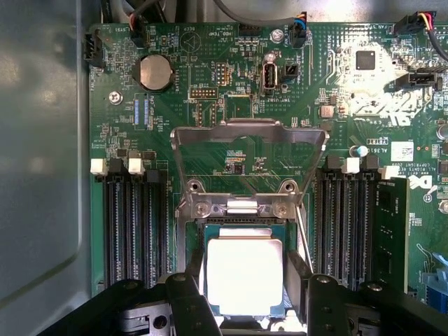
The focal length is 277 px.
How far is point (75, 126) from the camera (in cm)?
15.5
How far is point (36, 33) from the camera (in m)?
0.122
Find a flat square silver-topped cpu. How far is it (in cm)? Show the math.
Location: (244, 280)
Opposite edges: (244, 239), (244, 315)
Span in pixels = 315 - 239 = 76 px
Physical span ≈ 4.0 cm
Distance from the camera = focal length · physical span / span in pixels = 277 · 4.0 / 76 = 14.6 cm
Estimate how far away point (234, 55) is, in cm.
16.1
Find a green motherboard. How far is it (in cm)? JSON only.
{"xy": [231, 157], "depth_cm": 16.3}
